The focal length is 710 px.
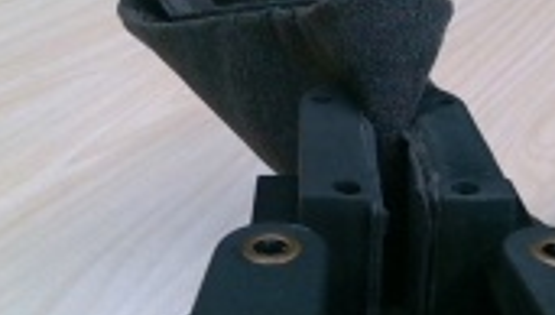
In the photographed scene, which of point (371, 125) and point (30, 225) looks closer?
point (371, 125)

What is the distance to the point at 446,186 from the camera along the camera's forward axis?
0.083m

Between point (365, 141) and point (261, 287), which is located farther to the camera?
point (365, 141)

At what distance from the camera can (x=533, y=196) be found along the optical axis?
1.245 feet

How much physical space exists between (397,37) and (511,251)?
0.137 ft

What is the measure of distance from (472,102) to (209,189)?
173 mm

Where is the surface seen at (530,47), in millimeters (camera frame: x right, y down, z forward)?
(173, -75, 469)

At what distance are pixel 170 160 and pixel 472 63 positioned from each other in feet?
0.682

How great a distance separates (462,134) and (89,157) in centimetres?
31.5

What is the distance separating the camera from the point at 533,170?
15.42 inches

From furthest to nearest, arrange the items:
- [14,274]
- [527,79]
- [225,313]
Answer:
1. [527,79]
2. [14,274]
3. [225,313]

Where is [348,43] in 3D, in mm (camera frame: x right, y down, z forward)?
(11, -17, 105)

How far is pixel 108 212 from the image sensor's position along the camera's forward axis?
0.361 metres

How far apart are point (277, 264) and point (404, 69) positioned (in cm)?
4.6

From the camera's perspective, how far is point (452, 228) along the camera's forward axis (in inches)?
3.16

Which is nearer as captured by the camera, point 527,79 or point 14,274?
point 14,274

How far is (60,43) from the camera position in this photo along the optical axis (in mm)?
448

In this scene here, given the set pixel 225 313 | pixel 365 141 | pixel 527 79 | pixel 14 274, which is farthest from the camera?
pixel 527 79

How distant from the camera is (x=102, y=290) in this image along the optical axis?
0.331m

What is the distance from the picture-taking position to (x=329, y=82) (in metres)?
0.114

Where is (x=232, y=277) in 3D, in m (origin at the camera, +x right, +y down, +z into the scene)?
(-0.004, 0.012, 0.070)

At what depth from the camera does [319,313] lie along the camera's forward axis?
64 millimetres
